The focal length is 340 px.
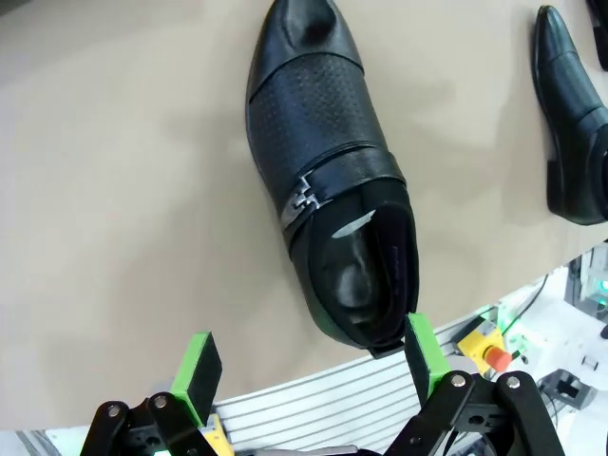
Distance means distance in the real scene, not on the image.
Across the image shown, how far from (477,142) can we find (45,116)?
0.396 meters

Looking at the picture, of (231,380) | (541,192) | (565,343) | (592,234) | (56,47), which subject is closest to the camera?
(56,47)

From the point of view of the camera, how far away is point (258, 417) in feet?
1.587

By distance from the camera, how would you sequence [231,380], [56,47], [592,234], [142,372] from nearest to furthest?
[56,47]
[142,372]
[231,380]
[592,234]

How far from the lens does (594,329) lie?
43.7 centimetres

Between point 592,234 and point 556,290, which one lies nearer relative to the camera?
point 592,234

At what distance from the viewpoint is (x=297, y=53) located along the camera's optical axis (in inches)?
8.32

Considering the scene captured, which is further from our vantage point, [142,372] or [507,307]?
[507,307]

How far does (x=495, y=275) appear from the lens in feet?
1.205

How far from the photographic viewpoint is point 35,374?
0.243m

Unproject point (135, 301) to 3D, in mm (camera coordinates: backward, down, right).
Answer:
(-260, 57, -141)

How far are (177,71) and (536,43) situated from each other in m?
0.394

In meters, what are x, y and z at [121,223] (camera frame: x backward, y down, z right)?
(-0.243, -0.007, -0.143)

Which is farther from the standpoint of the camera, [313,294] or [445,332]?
[445,332]

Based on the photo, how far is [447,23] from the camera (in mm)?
276

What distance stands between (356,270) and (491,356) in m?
0.405

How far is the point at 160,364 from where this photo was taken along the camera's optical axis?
0.278 m

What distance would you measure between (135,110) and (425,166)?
0.253 metres

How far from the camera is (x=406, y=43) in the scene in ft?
0.887

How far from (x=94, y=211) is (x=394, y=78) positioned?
0.274m

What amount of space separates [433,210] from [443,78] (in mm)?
129

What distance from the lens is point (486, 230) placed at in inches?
13.61

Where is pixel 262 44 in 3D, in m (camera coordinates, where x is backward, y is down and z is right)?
(-0.222, -0.136, -0.031)
